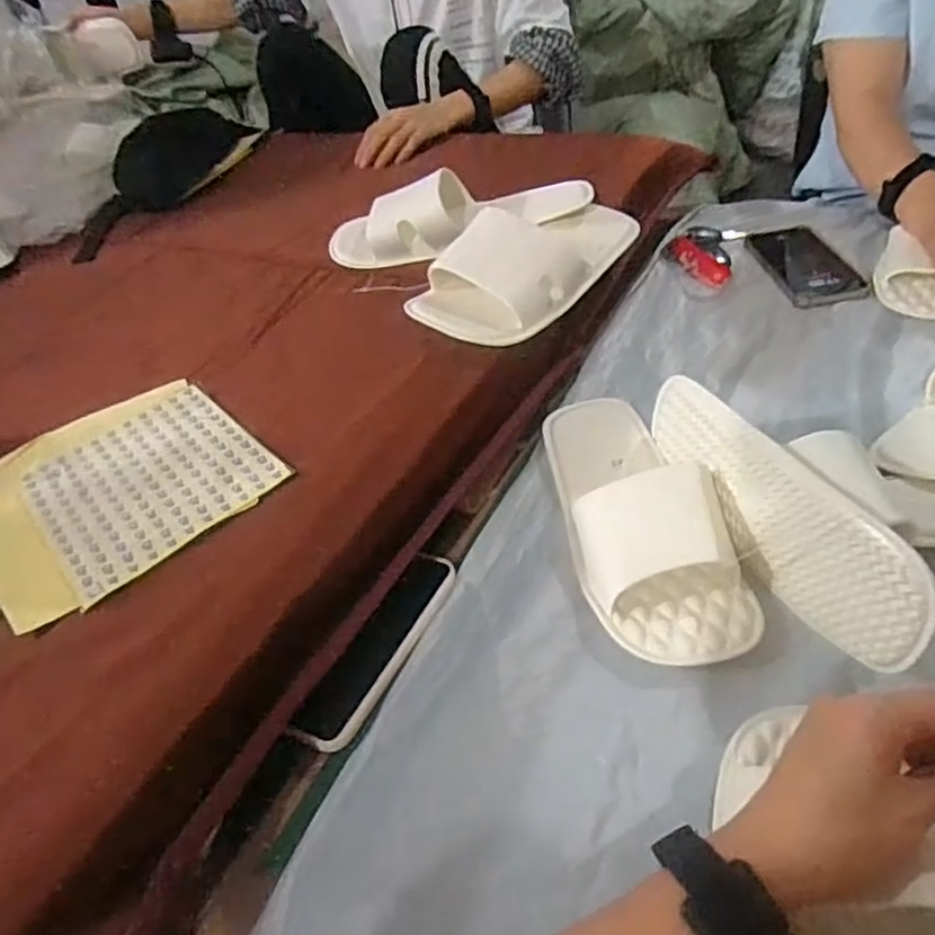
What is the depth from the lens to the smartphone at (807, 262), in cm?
79.1
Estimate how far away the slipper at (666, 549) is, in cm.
54.7
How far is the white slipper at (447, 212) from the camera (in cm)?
74.2
